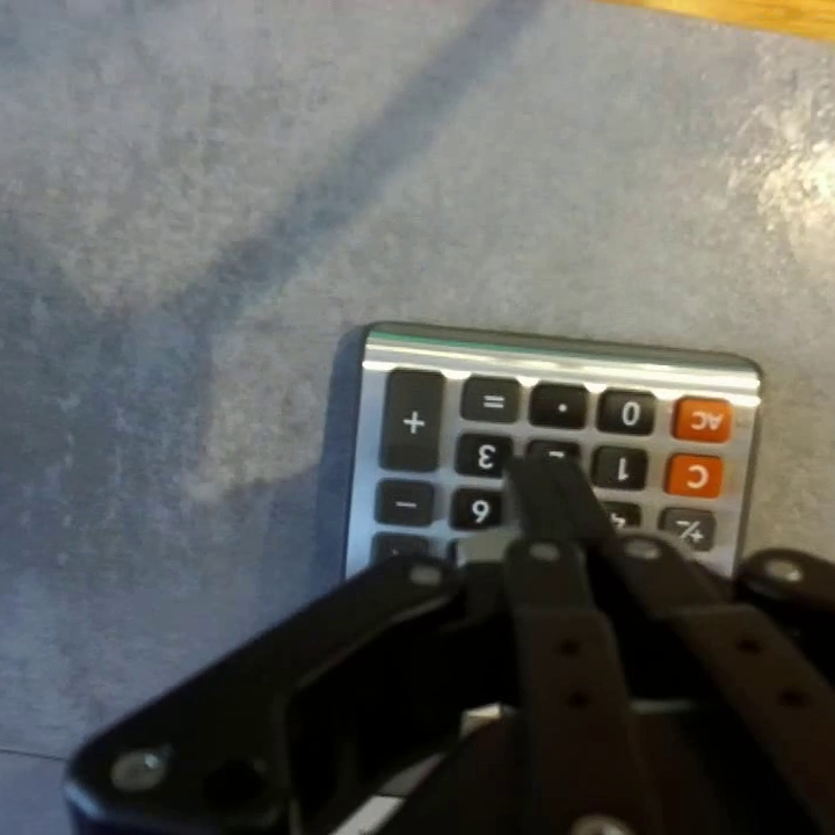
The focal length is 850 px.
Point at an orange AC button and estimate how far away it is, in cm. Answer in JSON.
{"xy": [705, 415], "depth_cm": 21.3}
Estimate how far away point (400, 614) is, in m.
0.11
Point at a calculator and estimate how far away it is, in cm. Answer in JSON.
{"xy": [479, 398], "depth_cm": 21.2}
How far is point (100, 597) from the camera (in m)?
0.23
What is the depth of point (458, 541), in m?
0.21
